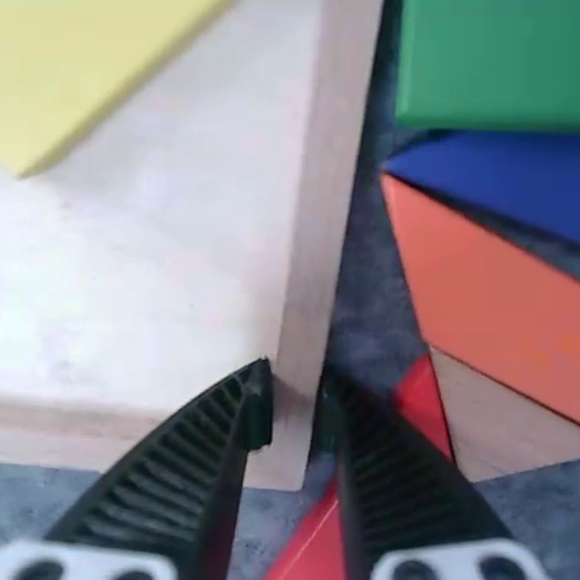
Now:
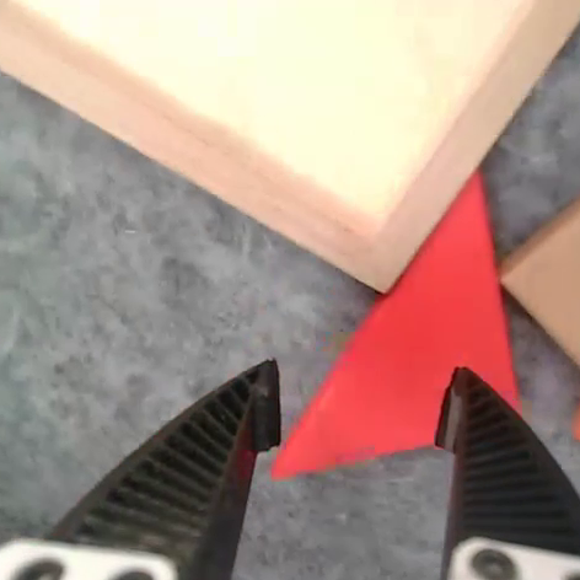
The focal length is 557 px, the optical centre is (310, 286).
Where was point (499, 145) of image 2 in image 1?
[329, 346]
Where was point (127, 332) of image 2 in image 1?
out of view
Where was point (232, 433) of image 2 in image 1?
on the gripper
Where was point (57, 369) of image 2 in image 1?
out of view
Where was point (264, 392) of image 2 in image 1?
on the gripper
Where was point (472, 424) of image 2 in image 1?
on the gripper
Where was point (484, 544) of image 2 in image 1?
on the gripper
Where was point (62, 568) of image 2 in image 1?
on the gripper
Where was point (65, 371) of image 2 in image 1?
out of view
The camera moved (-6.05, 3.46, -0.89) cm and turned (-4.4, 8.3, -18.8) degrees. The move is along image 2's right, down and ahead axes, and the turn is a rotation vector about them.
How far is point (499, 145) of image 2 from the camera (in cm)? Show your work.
Match in image 1: (329, 346)
Lens distortion: small
Without the rotation = (329, 346) rotated by (4.4, -8.3, 18.8) degrees = (236, 294)
Shift in x = 236 − 499 = -263 px
Pixels from centre = 236 − 310 = -74 px
Depth = (focal length × move right − pixels from centre × move ahead) / shift = (557 × (-6.05) − (-74) × (-0.89)) / (-263) = (-3369.85 − 65.86) / (-263) = -3435.71 / (-263) = 13.1 cm
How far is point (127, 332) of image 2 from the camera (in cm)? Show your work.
Match in image 1: out of view, so can't triangulate
Estimated depth ≈ 15.0 cm
